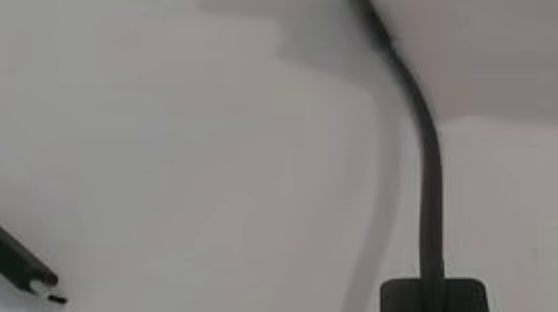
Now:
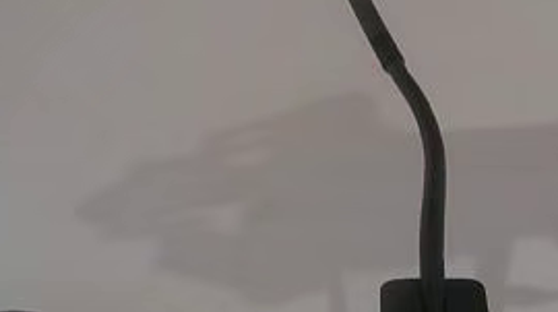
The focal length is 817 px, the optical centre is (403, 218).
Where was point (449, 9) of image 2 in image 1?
out of view
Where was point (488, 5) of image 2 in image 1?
out of view
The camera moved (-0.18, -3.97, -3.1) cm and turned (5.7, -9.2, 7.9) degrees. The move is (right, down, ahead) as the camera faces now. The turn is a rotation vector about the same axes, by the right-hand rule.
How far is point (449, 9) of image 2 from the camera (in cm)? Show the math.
Same point in image 1: out of view, so can't triangulate
Estimated depth ≈ 37.6 cm
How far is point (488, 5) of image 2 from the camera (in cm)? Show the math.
Same point in image 1: out of view, so can't triangulate
Estimated depth ≈ 37.2 cm
